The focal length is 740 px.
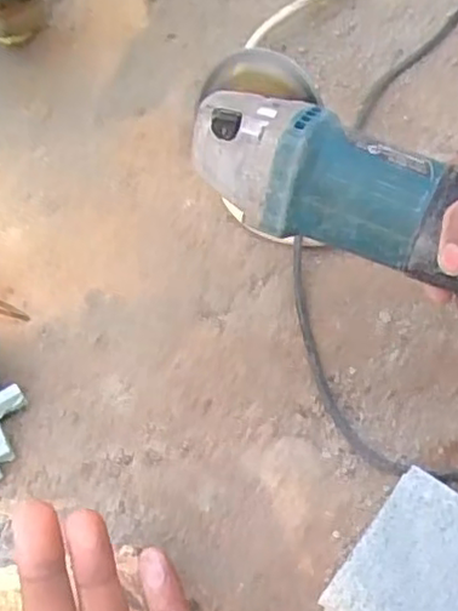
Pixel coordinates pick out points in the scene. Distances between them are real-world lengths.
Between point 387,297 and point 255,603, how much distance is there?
25.0 centimetres

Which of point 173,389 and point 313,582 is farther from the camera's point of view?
point 173,389

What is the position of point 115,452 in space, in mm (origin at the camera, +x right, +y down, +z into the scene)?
(-78, 101, 501)

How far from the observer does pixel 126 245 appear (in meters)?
0.59

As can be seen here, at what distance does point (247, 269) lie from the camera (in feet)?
1.88

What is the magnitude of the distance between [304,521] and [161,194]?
0.957 ft

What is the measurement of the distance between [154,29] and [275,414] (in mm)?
398

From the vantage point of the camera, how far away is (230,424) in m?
0.51

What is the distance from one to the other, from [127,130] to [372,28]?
25.6 cm

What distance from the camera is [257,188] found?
0.41 m

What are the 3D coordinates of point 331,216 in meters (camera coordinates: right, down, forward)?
(0.056, -0.048, 0.407)

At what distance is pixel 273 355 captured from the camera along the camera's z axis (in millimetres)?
541

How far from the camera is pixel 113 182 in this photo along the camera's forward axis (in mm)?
624

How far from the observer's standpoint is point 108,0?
0.74 m

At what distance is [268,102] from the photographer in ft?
1.39

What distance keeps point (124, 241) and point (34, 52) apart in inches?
9.52

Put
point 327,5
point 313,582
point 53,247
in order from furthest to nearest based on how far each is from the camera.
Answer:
point 327,5
point 53,247
point 313,582

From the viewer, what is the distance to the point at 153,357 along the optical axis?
53.6 cm

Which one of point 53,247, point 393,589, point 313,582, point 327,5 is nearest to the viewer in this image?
point 393,589

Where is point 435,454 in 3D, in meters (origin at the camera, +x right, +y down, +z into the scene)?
(0.141, 0.102, 0.494)

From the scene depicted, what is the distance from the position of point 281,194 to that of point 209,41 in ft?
1.19

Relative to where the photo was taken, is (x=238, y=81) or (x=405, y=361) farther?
(x=405, y=361)
